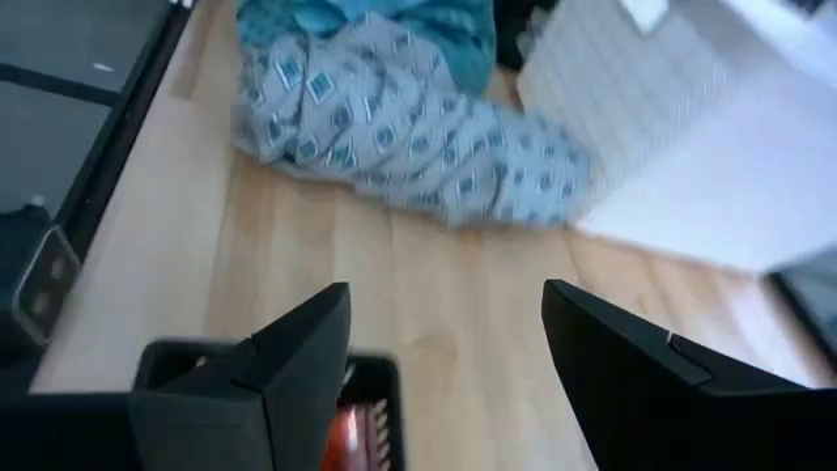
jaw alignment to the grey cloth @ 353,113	left by 52 mm / up by 33 mm
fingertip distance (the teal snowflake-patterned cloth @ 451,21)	387 mm
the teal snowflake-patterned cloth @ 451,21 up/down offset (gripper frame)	up by 106 mm
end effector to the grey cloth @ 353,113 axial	196 mm
